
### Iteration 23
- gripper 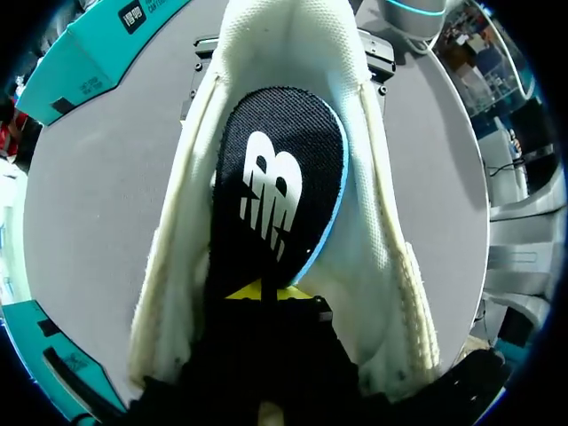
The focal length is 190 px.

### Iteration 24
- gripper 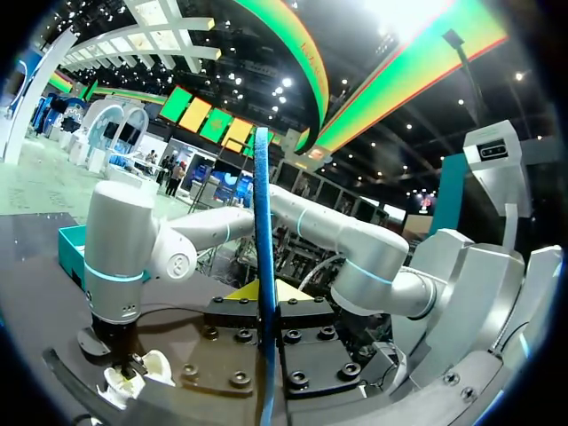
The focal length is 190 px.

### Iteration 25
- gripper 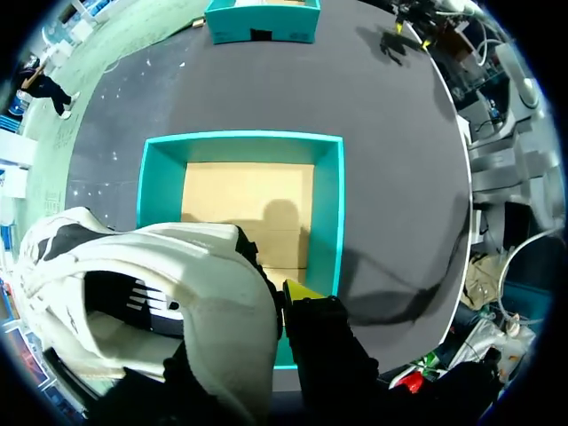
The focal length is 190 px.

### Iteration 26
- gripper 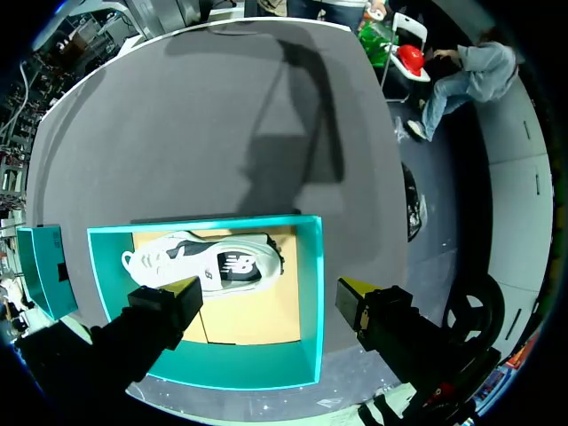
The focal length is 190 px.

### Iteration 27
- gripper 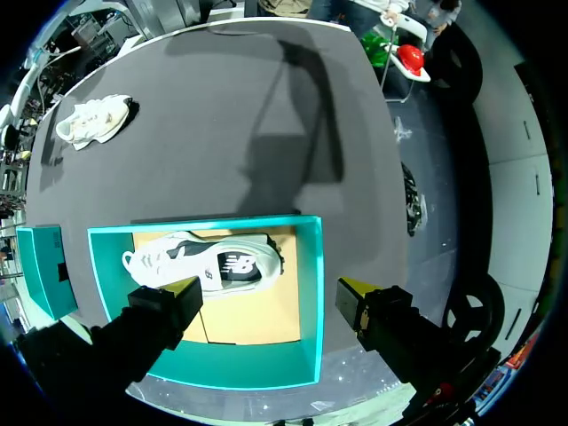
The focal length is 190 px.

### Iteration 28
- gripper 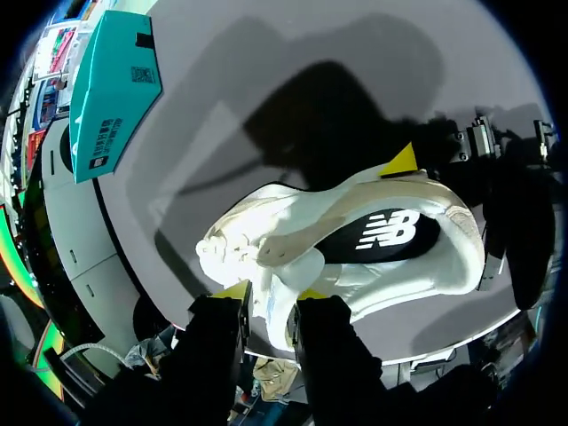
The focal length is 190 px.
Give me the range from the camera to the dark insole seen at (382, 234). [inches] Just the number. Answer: 5.5
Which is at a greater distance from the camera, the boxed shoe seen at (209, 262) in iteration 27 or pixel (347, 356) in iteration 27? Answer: pixel (347, 356) in iteration 27
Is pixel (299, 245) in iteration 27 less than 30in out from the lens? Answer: yes
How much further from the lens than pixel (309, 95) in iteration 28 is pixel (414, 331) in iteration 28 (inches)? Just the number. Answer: 1.5
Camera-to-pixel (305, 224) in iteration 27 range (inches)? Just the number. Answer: 10.9
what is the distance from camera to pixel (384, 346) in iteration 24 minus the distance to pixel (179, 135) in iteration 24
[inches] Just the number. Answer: -207.8
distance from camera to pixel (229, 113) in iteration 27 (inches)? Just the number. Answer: 13.7
